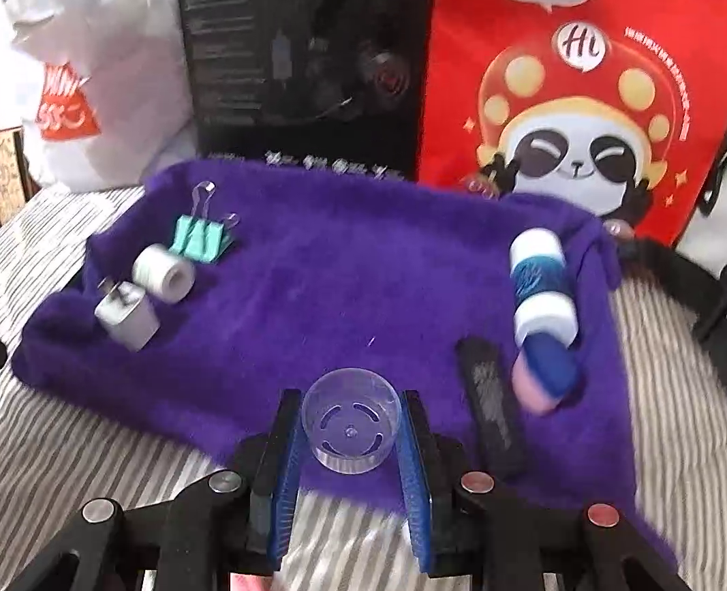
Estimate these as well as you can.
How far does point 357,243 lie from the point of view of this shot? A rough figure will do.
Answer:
The depth is 30 centimetres.
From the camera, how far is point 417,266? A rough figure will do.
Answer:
28 centimetres, roughly.
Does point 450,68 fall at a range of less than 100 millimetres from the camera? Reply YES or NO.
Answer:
NO.
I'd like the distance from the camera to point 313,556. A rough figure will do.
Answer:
Close to 16 centimetres.
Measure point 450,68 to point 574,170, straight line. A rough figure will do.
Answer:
The distance is about 11 centimetres.
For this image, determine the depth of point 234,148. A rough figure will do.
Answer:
I'd say 36 centimetres.
